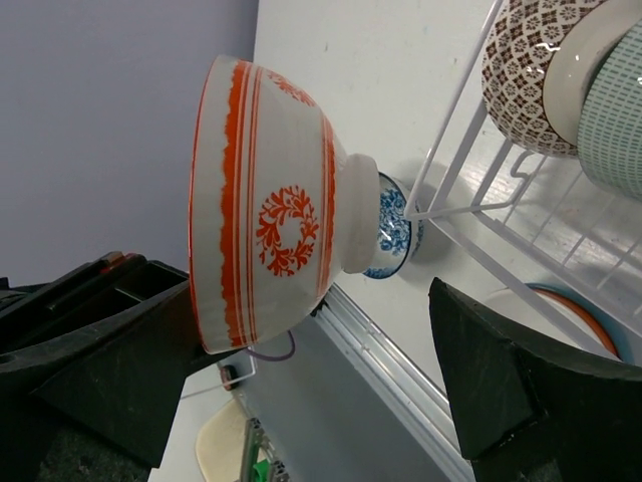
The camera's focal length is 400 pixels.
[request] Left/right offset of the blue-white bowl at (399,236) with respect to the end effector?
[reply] Approximately 8.6cm right.
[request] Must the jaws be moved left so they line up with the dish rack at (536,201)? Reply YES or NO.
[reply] NO
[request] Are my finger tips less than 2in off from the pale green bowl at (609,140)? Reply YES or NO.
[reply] NO
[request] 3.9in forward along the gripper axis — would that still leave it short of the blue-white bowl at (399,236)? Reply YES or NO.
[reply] YES
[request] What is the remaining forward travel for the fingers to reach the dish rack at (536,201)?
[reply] Roughly 16.1cm.
